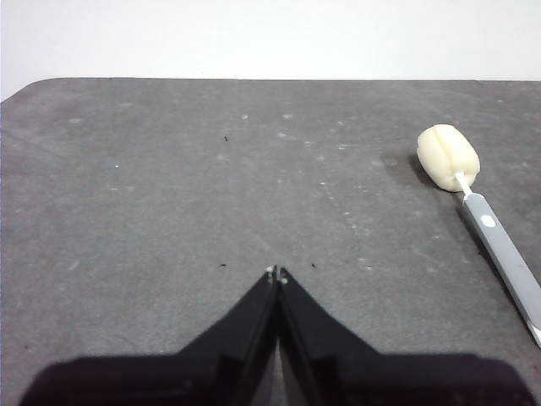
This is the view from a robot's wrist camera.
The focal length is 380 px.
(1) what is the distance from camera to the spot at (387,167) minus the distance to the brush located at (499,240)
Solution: Taking the brush located at (499,240) as the reference, the spot at (387,167) is farther away by 0.14 meters.
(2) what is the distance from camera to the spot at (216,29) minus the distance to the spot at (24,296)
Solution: Taking the spot at (24,296) as the reference, the spot at (216,29) is farther away by 0.41 meters.
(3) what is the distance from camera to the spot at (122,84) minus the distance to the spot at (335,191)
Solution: Taking the spot at (335,191) as the reference, the spot at (122,84) is farther away by 0.27 meters.
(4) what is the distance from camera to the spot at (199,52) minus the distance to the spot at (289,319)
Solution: Taking the spot at (289,319) as the reference, the spot at (199,52) is farther away by 0.61 meters.
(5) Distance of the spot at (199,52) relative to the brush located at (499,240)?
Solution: distance from the brush located at (499,240) to the spot at (199,52) is roughly 0.59 meters
